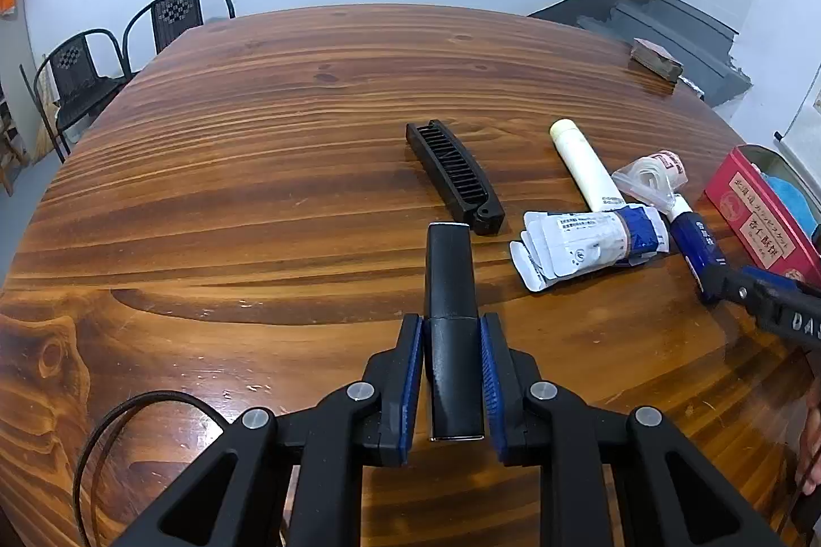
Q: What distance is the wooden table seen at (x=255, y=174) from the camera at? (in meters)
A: 0.206 m
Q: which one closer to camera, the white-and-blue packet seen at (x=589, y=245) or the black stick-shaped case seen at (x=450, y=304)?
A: The black stick-shaped case
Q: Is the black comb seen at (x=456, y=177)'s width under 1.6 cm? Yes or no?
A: No
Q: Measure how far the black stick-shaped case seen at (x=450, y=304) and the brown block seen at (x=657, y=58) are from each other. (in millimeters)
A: 667 mm
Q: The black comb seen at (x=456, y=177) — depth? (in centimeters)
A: 20.7 cm
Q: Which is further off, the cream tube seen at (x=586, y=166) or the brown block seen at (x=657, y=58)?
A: The brown block
